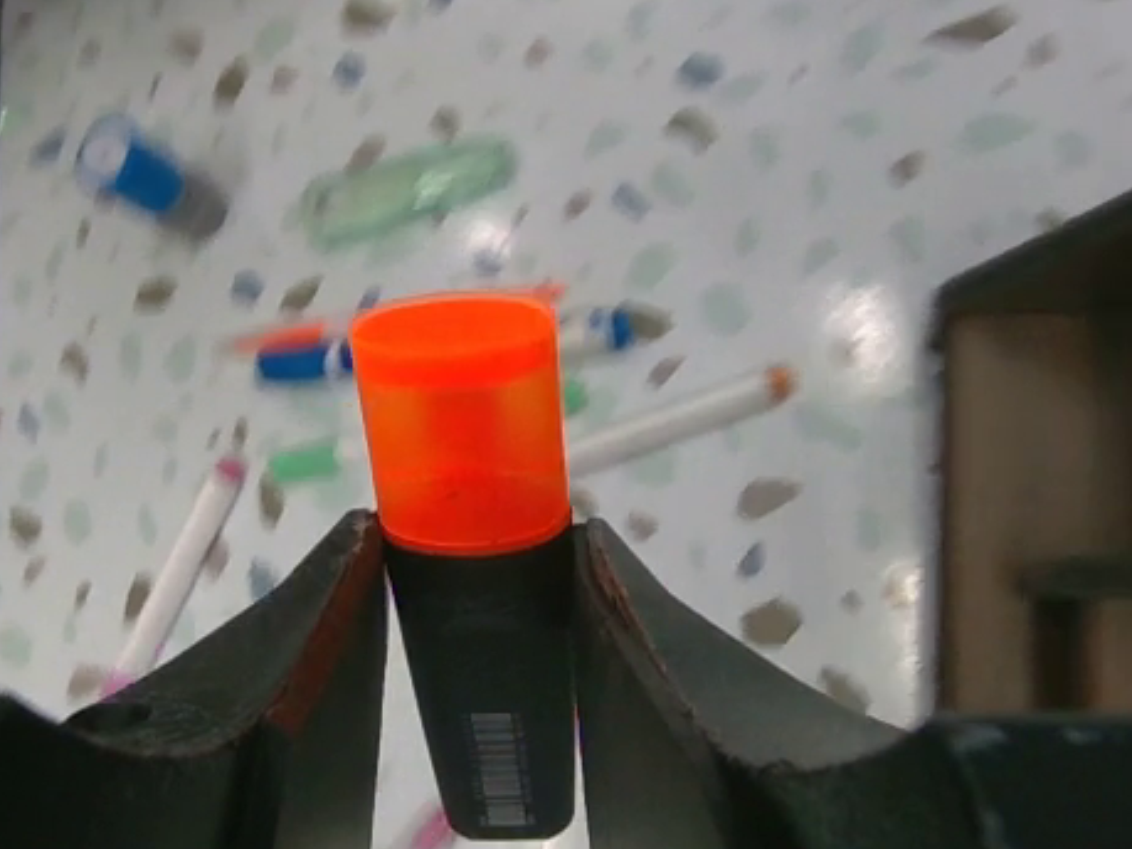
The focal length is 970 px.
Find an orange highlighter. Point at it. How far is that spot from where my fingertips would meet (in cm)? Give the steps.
Where the fingertips would meet: at (481, 539), depth: about 14.9 cm
Orange highlighter: at (457, 371), depth: about 11.7 cm
Forward = object depth - fingertip depth = 11.7 - 14.9 = -3.2 cm
Right of the fingertips: about -0.3 cm
Down from the fingertips: about -2.4 cm
Straight-line distance = sqrt(forward^2 + right^2 + down^2) = sqrt((-3.2)^2 + (-0.3)^2 + (-2.4)^2) = 4.0 cm
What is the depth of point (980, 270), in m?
0.254
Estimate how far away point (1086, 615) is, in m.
0.208
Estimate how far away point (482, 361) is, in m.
0.117
